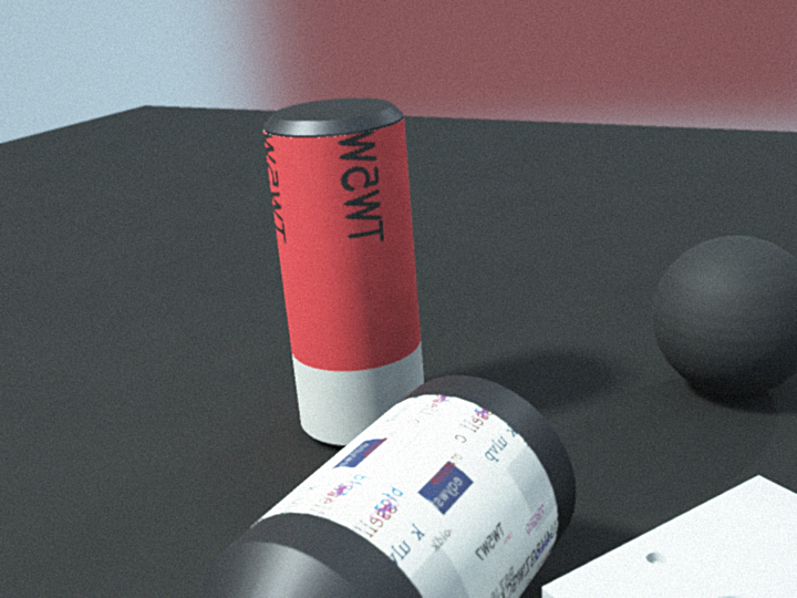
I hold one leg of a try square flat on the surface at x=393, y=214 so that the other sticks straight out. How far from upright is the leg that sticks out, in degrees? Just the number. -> 90
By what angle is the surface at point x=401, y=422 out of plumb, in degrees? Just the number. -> 77
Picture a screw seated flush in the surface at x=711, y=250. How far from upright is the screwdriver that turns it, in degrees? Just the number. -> 23
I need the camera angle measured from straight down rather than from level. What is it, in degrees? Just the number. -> 69
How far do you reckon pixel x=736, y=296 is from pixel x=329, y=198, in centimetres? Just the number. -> 16.2
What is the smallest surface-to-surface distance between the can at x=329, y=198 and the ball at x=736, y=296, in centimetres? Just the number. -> 9.9
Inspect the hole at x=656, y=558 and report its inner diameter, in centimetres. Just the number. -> 0.6
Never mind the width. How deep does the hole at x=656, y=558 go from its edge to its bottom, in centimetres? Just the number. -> 0.3
